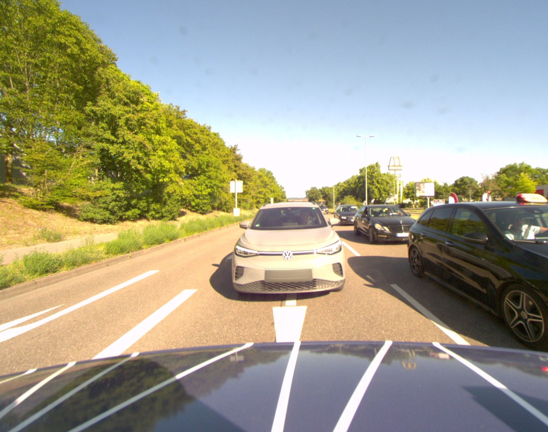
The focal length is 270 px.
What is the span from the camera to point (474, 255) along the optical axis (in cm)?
317

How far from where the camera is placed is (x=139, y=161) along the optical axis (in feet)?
57.3

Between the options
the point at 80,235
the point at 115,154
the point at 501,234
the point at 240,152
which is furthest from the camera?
the point at 240,152

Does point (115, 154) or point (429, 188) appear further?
point (429, 188)

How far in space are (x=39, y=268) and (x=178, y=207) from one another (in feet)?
54.7

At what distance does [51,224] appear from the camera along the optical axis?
13597mm

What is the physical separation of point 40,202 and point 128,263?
8.73 metres

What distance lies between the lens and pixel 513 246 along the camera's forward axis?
3.91 metres

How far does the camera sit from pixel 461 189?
5962cm

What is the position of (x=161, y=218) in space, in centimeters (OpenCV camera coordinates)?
(-838, 12, 2139)

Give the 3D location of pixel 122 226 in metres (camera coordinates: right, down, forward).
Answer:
(-8.86, 0.58, 16.97)

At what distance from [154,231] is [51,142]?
11.4 metres

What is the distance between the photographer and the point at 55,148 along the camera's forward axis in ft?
57.5

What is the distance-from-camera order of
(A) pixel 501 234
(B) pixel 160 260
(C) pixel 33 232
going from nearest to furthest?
1. (A) pixel 501 234
2. (B) pixel 160 260
3. (C) pixel 33 232

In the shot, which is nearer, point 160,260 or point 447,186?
point 160,260

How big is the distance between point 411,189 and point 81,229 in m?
77.4

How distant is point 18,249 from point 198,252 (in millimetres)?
5966

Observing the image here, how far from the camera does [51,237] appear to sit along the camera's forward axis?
11.8 metres

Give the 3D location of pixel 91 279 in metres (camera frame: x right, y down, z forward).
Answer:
(-4.46, 1.57, 7.20)

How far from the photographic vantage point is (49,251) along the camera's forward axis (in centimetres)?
1013

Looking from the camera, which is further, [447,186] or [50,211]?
[447,186]

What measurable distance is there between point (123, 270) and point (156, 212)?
12.9 m

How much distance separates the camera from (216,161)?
29247 mm
